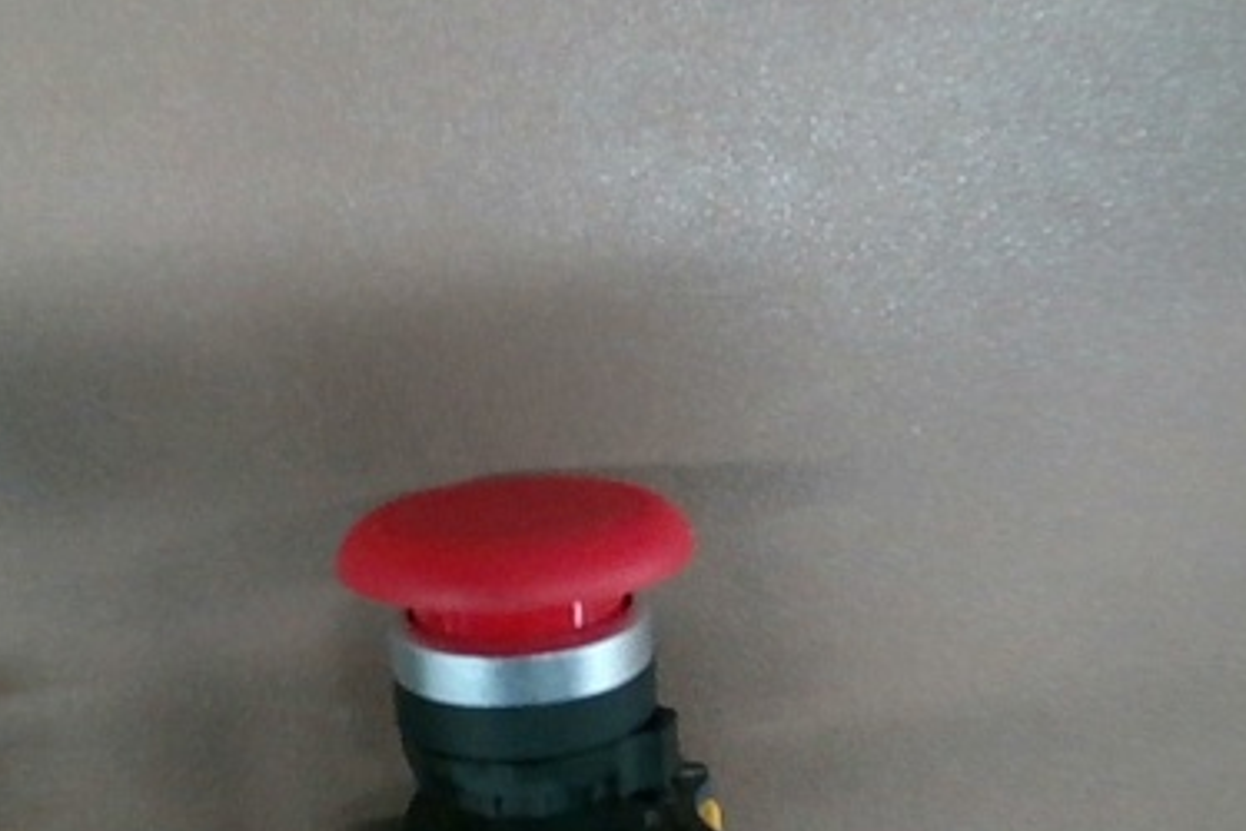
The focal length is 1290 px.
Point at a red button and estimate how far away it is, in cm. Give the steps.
Pixel: (506, 566)
Edge pixels: (337, 565), (686, 565)
Apparent span = 686 - 337 = 349 px
Actual span: about 3.7 cm
Depth = focal length * actual span / apparent span = 1290 * 3.7 / 349 = 13.7 cm
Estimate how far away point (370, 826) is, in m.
0.166
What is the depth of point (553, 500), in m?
0.149
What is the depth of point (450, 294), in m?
0.154
